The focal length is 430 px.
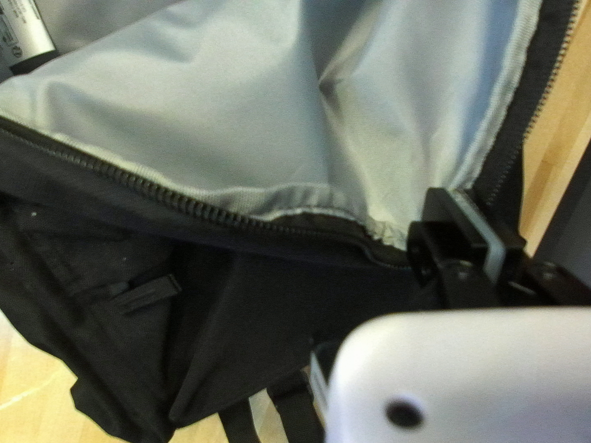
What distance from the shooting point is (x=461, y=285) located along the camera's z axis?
0.383 ft

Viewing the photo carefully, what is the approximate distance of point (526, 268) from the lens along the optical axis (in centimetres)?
12.4

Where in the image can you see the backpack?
(247, 286)

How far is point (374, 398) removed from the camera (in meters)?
0.074

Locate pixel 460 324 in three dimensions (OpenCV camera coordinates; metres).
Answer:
(0.034, 0.021, 0.089)

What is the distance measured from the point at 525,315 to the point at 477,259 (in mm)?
39

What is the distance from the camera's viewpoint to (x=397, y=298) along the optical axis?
0.696ft

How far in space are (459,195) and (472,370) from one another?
84 mm

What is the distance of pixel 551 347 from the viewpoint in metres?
0.081

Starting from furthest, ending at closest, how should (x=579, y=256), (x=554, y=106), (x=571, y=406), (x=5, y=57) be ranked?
(x=579, y=256) > (x=554, y=106) > (x=5, y=57) > (x=571, y=406)

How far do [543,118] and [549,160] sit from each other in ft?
0.131

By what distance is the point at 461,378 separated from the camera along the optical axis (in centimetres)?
7.5

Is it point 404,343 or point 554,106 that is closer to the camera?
point 404,343

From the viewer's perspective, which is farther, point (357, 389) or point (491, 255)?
point (491, 255)

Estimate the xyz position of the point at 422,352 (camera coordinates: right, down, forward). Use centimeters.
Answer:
(2.4, 2.5, 8.2)

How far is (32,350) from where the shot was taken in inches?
11.06

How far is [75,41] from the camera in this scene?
229mm
